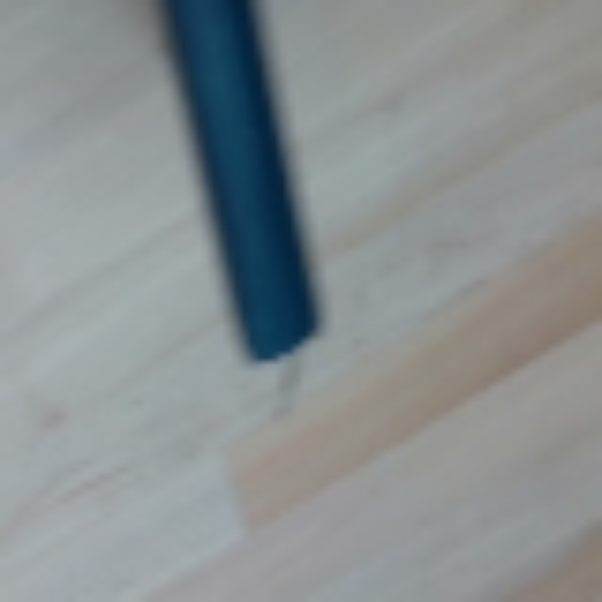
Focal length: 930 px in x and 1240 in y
Identify the one closer to the camera: the dark blue bar seen at (221, 79) or the point at (410, 131).
a: the point at (410, 131)
b: the dark blue bar seen at (221, 79)
-> b
depth from camera for the point at (553, 184)
a: 37 centimetres
b: 21 centimetres
c: 12 centimetres
d: 64 centimetres
-> a
In three-dimensional space, how far apart are the dark blue bar seen at (221, 79) and the point at (334, 545)?
a: 25 centimetres
b: 12 centimetres
-> a
Checking: how far is the point at (41, 590) from my camera right now?
a: 103 centimetres
b: 37 centimetres
c: 62 centimetres
d: 23 centimetres
-> b
Which object, the point at (334, 545) or the point at (79, 71), has more distance to the camera?
a: the point at (79, 71)
b: the point at (334, 545)
-> b
